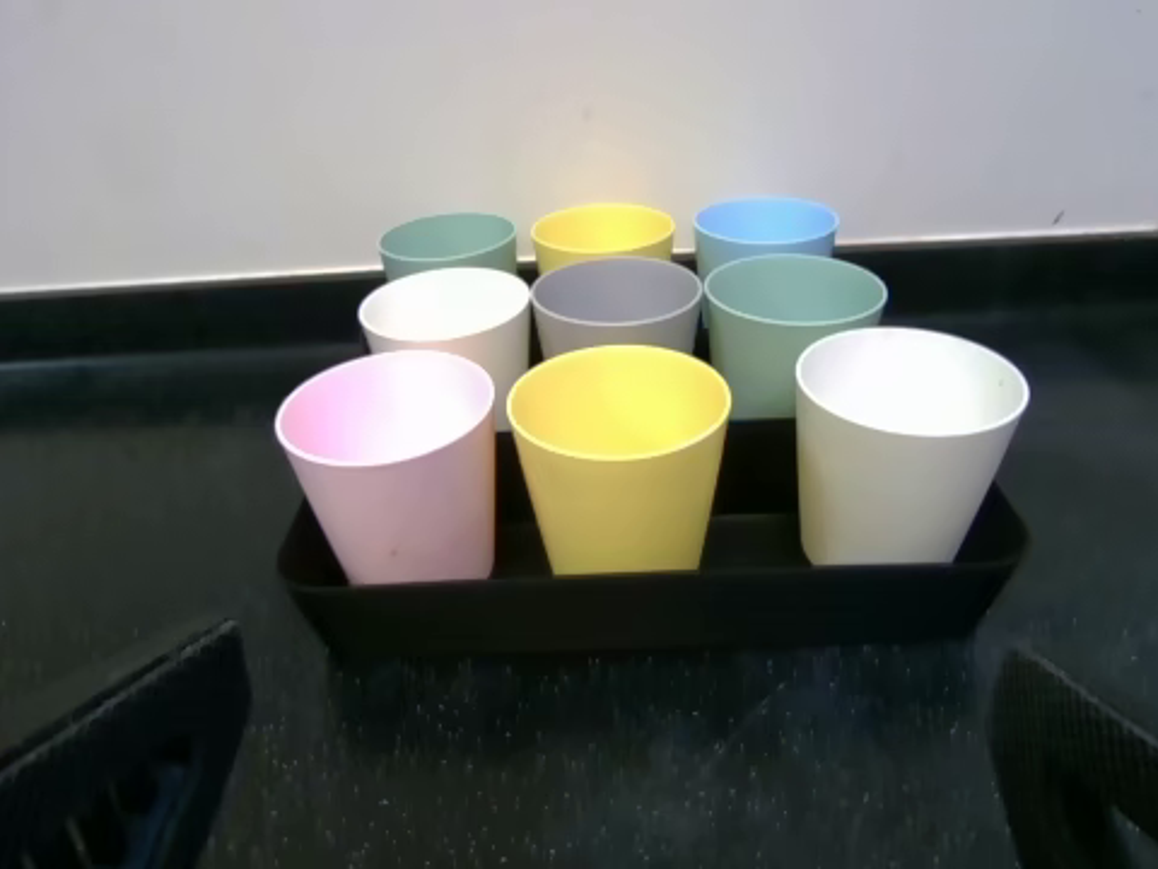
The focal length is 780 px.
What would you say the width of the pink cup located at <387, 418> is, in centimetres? 6.7 centimetres
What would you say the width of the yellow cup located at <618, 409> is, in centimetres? 6.6 centimetres
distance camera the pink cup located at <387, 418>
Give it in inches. 12.3 inches
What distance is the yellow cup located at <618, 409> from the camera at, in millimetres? 305 millimetres
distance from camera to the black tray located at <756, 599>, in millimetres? 271 millimetres
